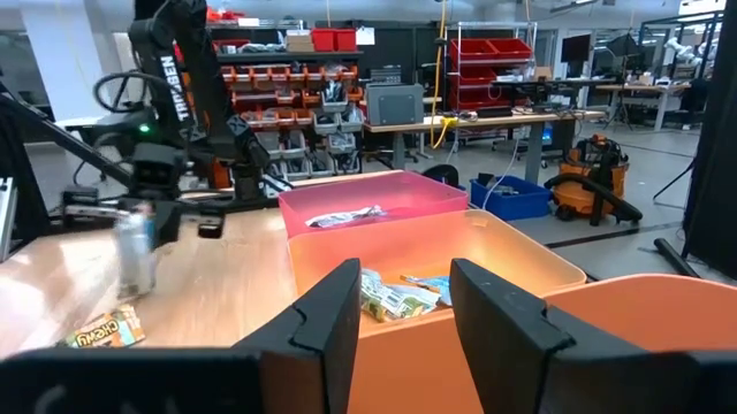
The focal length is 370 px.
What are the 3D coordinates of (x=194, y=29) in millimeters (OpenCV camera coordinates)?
(-272, -276, 570)

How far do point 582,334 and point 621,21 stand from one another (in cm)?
623.3

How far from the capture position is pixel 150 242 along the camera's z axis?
1.445 ft

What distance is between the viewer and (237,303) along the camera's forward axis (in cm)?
43.0

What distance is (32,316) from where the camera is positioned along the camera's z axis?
16.33 inches

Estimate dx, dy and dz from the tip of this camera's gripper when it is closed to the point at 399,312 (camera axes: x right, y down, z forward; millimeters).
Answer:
(17, 82, 254)

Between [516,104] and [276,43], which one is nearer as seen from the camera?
[276,43]

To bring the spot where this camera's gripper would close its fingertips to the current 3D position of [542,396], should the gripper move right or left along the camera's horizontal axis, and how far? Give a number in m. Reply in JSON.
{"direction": "right", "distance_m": 0.018}

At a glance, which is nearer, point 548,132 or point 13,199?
point 13,199

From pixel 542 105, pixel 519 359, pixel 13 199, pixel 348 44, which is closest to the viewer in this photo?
pixel 519 359

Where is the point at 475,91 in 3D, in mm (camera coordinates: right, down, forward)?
(972, -1092, 3478)

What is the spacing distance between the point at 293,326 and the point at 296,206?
0.574 m

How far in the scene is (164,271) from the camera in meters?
0.506

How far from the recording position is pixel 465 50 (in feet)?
11.430

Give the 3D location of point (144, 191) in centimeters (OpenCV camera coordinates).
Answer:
(-28.5, -2.1, 46.8)

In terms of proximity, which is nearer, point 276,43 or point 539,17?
point 276,43

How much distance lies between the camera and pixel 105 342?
13.84 inches

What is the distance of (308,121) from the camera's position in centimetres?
225.6

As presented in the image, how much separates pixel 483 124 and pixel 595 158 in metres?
0.806

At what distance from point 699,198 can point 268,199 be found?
2.369 m

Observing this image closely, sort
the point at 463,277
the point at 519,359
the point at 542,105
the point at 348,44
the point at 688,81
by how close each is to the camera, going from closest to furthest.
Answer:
the point at 519,359 < the point at 463,277 < the point at 348,44 < the point at 542,105 < the point at 688,81

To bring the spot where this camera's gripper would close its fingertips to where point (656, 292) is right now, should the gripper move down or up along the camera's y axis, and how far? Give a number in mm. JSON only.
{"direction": "down", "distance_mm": 32}

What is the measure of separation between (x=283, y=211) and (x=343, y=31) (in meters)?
1.916

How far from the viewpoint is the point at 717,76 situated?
183.2cm

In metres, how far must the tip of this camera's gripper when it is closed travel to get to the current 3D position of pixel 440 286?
0.309

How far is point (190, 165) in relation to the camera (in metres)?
0.560

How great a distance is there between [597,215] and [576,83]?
1710 mm
